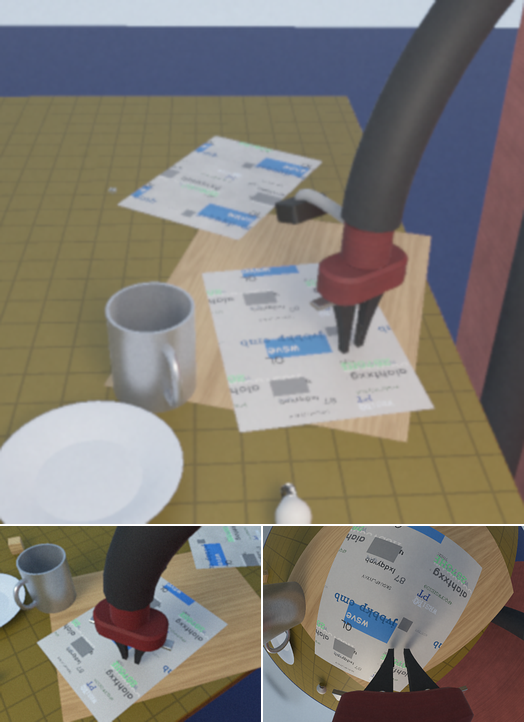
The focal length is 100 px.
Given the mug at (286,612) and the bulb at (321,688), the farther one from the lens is the bulb.
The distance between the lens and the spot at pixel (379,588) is 12.7 cm.
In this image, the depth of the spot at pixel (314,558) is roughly 10.8 cm.
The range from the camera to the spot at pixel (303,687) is 25.3 cm.
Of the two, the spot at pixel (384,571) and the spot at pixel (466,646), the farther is the spot at pixel (466,646).
